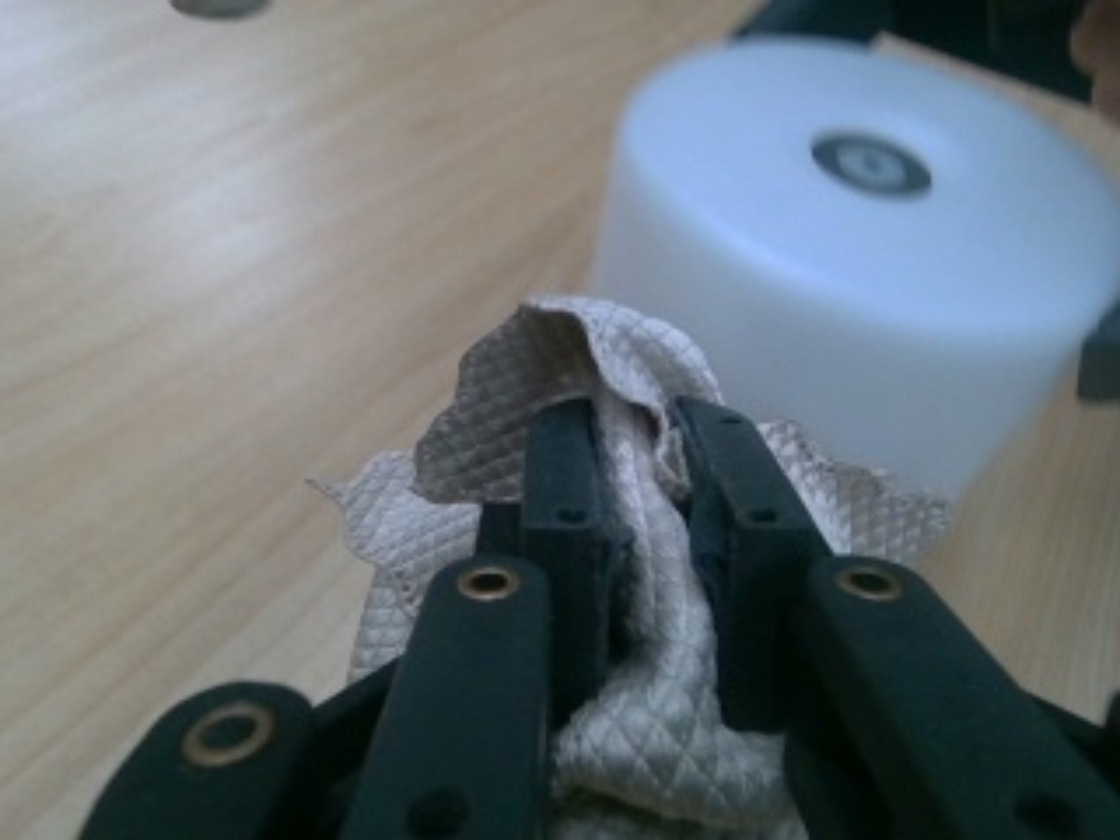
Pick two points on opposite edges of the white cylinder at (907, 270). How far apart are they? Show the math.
Actual size ~ 7.1 cm
Endpoints: (617, 137), (1075, 348)
Size in pixels = sqrt((1075 - 617)**2 + (348 - 137)**2) = 504 px
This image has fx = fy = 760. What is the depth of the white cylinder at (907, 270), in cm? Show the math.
Distance = focal length * actual size / size in pixels = 760 * 7.1 / 504 = 10.7 cm
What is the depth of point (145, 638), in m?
0.18
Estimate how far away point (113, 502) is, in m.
0.20
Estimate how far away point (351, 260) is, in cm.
27.2
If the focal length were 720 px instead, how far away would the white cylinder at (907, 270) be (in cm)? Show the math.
Distance = focal length * actual size / size in pixels = 720 * 7.1 / 504 = 10.1 cm
